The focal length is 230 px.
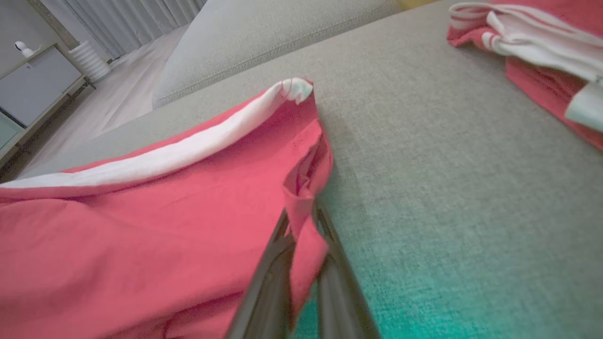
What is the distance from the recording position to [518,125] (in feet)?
0.382

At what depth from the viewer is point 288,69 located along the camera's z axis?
0.779 feet

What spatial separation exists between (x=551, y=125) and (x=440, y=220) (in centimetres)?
8.1

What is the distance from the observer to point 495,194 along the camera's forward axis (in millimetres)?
99

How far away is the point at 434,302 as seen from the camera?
0.277 feet

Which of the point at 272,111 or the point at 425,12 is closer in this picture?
the point at 272,111

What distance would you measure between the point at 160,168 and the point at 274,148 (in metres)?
0.078

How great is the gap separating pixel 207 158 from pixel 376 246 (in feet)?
0.386

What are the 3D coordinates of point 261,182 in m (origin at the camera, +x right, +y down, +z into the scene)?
(-0.023, -0.003, 0.129)

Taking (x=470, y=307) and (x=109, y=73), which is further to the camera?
(x=109, y=73)

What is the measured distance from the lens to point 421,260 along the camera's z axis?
0.093m

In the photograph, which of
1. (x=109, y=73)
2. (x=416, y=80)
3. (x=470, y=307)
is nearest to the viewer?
(x=470, y=307)

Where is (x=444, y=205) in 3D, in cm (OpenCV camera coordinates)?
(6.4, 0.8, 10.3)

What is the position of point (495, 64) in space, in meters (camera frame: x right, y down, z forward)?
(0.129, -0.082, 0.149)

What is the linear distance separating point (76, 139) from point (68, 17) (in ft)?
6.927

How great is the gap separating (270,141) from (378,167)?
6.8 cm

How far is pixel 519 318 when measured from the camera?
2.94 inches

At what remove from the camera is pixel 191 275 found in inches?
3.96

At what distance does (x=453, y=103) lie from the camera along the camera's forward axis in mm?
138

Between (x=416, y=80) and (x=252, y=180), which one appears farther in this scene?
(x=416, y=80)

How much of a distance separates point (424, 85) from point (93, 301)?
0.734 ft

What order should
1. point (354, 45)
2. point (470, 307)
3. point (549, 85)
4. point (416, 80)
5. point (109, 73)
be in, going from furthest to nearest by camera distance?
point (109, 73)
point (354, 45)
point (416, 80)
point (549, 85)
point (470, 307)

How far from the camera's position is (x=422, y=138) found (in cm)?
12.8
